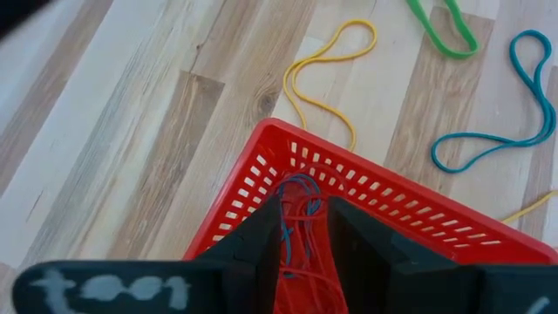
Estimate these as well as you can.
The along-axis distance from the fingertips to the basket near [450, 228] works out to 0.035 meters.
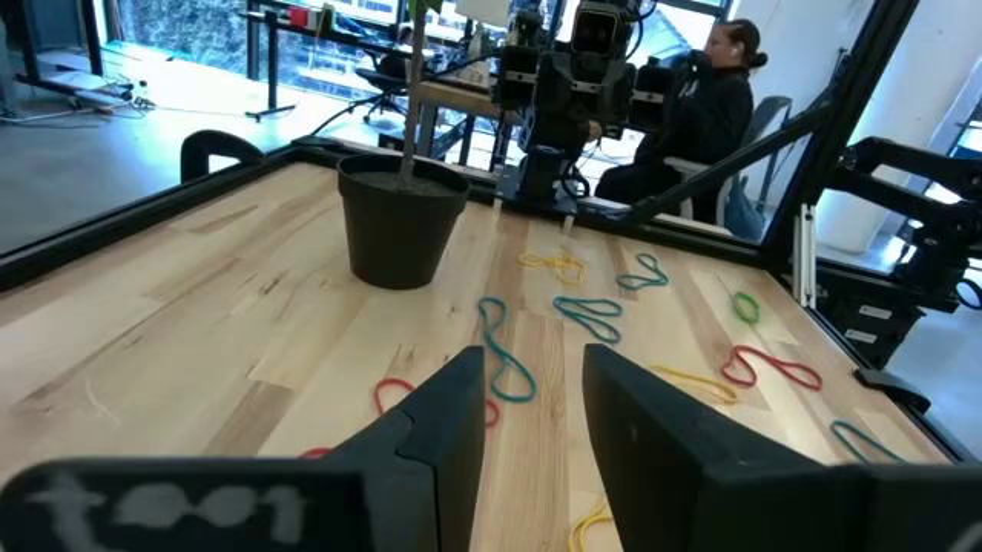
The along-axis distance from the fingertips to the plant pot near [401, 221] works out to 0.313 meters.
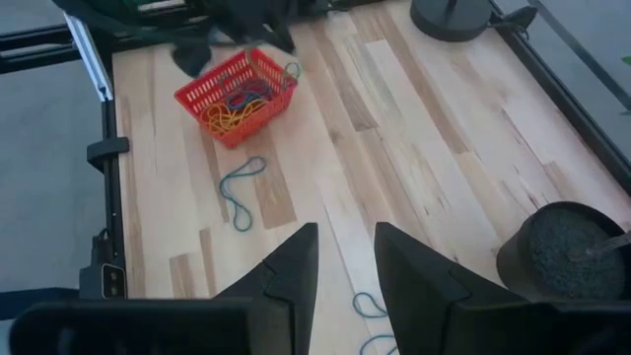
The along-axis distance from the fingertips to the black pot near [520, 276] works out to 0.217 meters.
